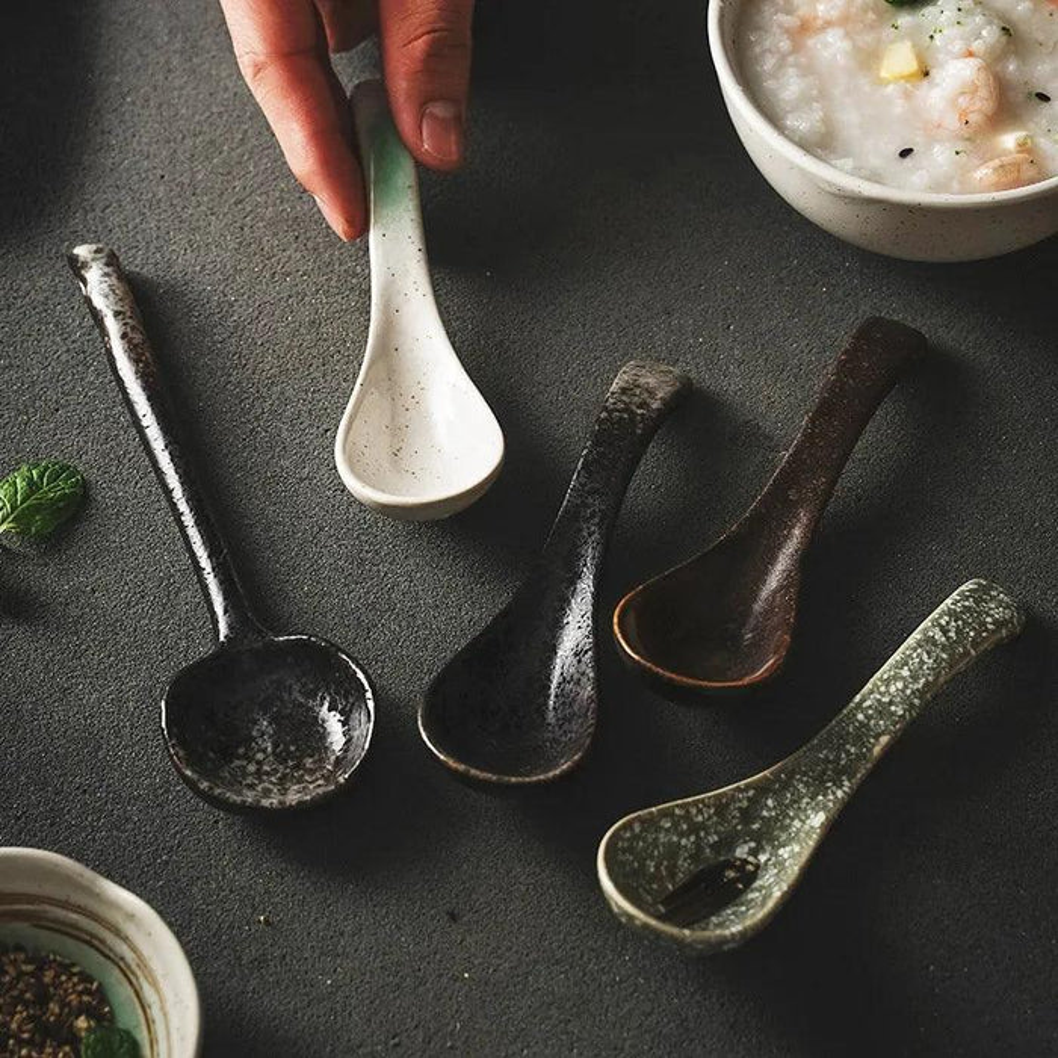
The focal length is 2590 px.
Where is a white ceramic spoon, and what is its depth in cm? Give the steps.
Pixel: (407, 358)
Edges: (374, 80), (425, 519)
Size in pixels = sqrt((425 - 374)^2 + (519 - 80)^2) = 442 px
True size: about 12.9 cm
Distance from the camera = focal length * true size / size in pixels = 2590 * 12.9 / 442 = 75.6 cm
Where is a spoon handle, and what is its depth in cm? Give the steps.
Pixel: (160, 433)
Edges: (88, 245), (239, 638)
Size in pixels = sqrt((239 - 88)^2 + (638 - 245)^2) = 421 px
True size: about 12.3 cm
Distance from the camera = focal length * true size / size in pixels = 2590 * 12.3 / 421 = 75.7 cm
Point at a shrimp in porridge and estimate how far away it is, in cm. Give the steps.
Pixel: (962, 95)
Edges: (943, 130), (981, 59)
Size in pixels = sqrt((981 - 943)^2 + (130 - 59)^2) = 81 px
True size: about 2.3 cm
Distance from the camera = focal length * true size / size in pixels = 2590 * 2.3 / 81 = 73.5 cm
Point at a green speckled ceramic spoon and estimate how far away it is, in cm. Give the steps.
Pixel: (789, 801)
Edges: (632, 925), (1010, 599)
Size in pixels = sqrt((1010 - 632)^2 + (925 - 599)^2) = 499 px
True size: about 13.1 cm
Distance from the camera = focal length * true size / size in pixels = 2590 * 13.1 / 499 = 68.0 cm
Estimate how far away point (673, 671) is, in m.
0.707
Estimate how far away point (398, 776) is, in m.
0.714
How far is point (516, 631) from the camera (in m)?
0.720
